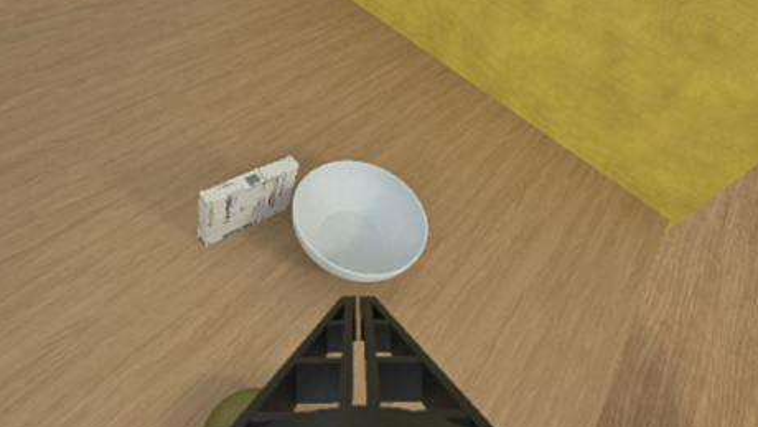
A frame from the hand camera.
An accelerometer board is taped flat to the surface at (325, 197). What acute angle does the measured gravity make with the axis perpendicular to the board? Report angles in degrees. 40
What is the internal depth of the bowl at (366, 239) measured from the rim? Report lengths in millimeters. 54
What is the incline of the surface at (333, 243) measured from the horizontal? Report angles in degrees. 1
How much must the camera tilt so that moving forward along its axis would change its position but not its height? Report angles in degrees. 50
